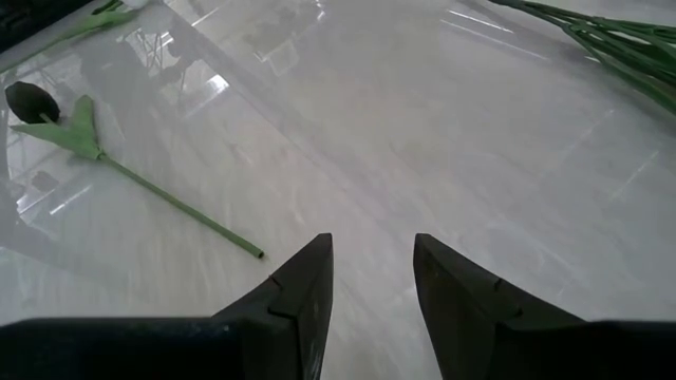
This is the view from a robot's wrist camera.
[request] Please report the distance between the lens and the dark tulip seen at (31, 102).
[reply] Approximately 30.3 centimetres
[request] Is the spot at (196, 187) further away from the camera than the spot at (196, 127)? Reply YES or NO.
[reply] NO
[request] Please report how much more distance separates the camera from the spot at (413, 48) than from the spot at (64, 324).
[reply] Approximately 20.8 centimetres
